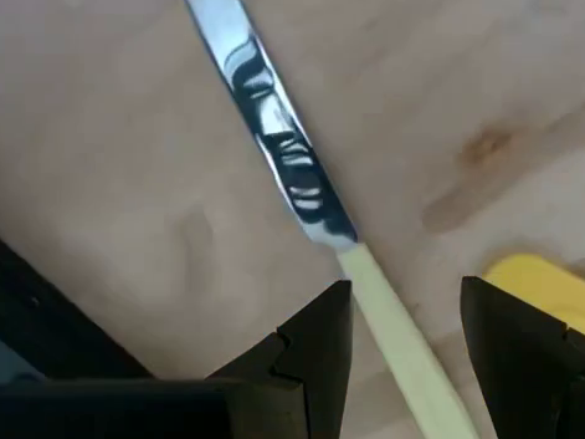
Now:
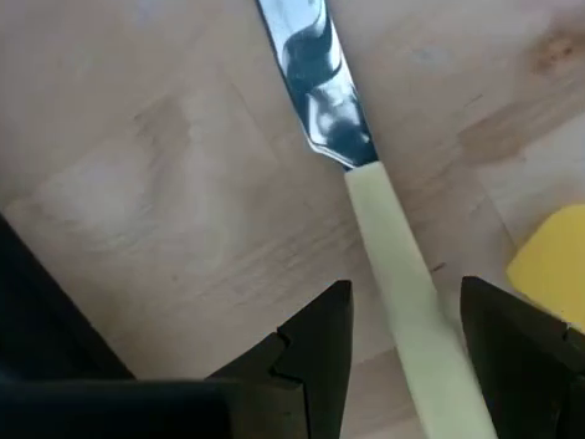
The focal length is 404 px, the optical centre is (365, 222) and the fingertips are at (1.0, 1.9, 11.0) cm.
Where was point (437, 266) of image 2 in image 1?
[414, 306]
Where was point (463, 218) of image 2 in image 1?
[431, 273]
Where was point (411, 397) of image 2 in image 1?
[407, 404]
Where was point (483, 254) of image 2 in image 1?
[448, 295]
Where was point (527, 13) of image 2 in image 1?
[460, 123]
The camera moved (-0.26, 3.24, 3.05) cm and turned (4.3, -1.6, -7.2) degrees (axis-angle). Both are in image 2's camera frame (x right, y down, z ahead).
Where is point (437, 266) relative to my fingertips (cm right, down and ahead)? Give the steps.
Same point in image 1: (414, 306)
Lens distortion: small
With the camera's turn undone = (414, 306) rotated by (-4.3, 1.6, 7.2) degrees = (413, 345)
Shift in y = 345 - 266 = 79 px
Pixels from centre = 345 - 222 = 123 px
Depth = (focal length * move down - pixels from centre * move ahead) / shift = (404 * 3.24 - 123 * 3.05) / 79 = (1308.96 - 375.15) / 79 = 933.81 / 79 = 11.8 cm
Right of the camera = (x - centre x) * depth / focal length = (437 - 365) * 11.8 / 404 = 2.1 cm
Down from the camera = (y - centre y) * depth / focal length = (266 - 222) * 11.8 / 404 = 1.3 cm
From the fingertips = (right, down, depth) - fingertips = (2.1, 1.3, 11.8) - (1.0, 1.9, 11.0) = (1.1, -0.6, 0.8) cm
Is that point where the fingertips would close? maybe
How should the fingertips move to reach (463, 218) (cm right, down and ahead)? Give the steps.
Same point in image 1: (431, 273)
Lens distortion: small
With the camera's turn undone = (431, 273) rotated by (-4.3, 1.6, 7.2) degrees = (435, 313)
Shift in y = 313 - 218 = 95 px
Pixels from centre = 313 - 222 = 91 px
Depth = (focal length * move down - pixels from centre * move ahead) / shift = (404 * 3.24 - 91 * 3.05) / 95 = (1308.96 - 277.55) / 95 = 1031.41 / 95 = 10.9 cm
Right of the camera = (x - centre x) * depth / focal length = (463 - 365) * 10.9 / 404 = 2.6 cm
Down from the camera = (y - centre y) * depth / focal length = (218 - 222) * 10.9 / 404 = -0.1 cm
From the fingertips = (right, down, depth) - fingertips = (2.6, -0.1, 10.9) - (1.0, 1.9, 11.0) = (1.6, -2.0, -0.1) cm
Is that point where the fingertips would close? no
